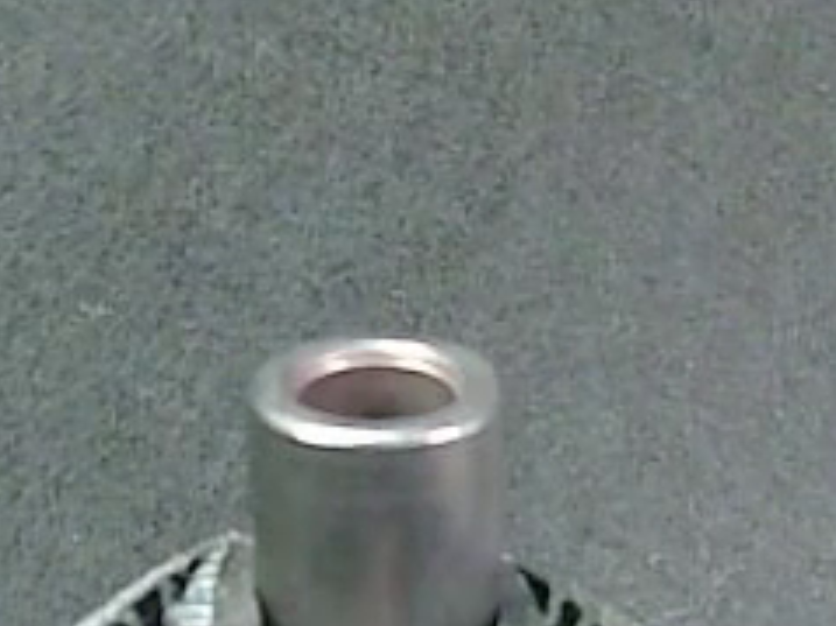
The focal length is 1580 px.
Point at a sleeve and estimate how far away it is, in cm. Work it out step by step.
Position in the image: (372, 449)
Edges: (260, 599), (501, 589)
Size in pixels = sqrt((501 - 260)^2 + (599 - 589)^2) = 241 px
Physical size ≈ 1.8 cm
Depth = focal length * physical size / size in pixels = 1580 * 1.8 / 241 = 11.8 cm
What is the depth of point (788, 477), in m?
0.25
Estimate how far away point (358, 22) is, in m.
0.25
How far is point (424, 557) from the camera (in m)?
0.12
